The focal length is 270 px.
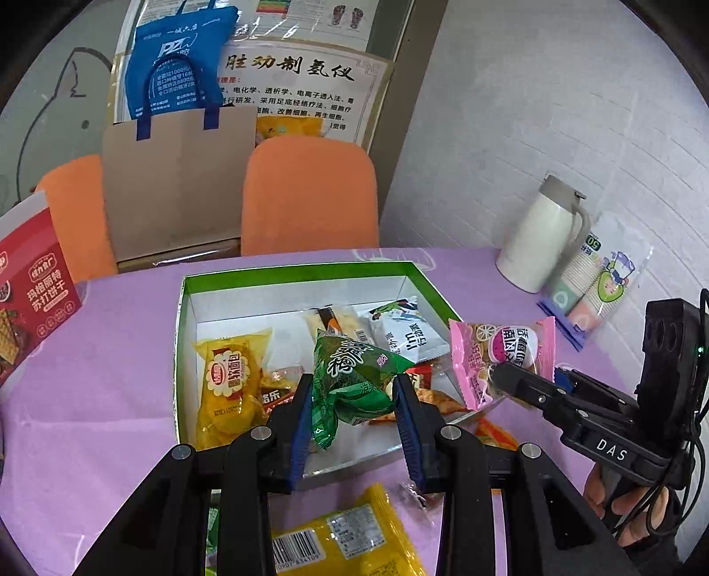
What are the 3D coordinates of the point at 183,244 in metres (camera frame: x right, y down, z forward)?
(-0.477, -0.185, 0.630)

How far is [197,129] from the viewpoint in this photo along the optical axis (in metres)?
0.464

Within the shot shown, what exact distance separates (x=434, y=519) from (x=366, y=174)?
0.735 m

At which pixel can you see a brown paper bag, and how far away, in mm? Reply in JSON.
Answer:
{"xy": [177, 177], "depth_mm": 512}

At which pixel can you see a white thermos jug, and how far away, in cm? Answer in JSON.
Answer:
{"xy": [539, 248], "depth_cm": 46.2}

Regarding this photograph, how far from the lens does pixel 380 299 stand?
0.370m

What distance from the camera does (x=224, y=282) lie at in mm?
263

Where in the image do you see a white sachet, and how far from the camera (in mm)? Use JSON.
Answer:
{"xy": [408, 332], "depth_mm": 284}

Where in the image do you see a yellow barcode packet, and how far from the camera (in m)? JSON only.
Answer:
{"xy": [346, 536], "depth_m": 0.136}

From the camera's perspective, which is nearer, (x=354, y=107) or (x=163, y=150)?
(x=163, y=150)

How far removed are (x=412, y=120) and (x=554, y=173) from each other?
0.628 metres

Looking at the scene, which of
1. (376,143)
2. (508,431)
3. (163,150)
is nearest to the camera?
(508,431)

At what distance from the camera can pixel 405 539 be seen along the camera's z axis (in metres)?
0.143

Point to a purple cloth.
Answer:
[111,399]

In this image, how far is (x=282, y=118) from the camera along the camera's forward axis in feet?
2.350

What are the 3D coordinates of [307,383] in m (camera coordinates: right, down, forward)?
(-0.020, 0.029, 0.106)

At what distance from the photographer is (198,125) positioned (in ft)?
1.506

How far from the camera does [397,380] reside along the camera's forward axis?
0.377ft

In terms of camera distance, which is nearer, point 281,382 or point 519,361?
point 519,361

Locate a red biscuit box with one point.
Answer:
[31, 284]

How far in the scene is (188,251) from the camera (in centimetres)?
64.9

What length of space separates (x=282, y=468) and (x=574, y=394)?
0.214 m

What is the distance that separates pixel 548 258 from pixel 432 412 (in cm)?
54.7
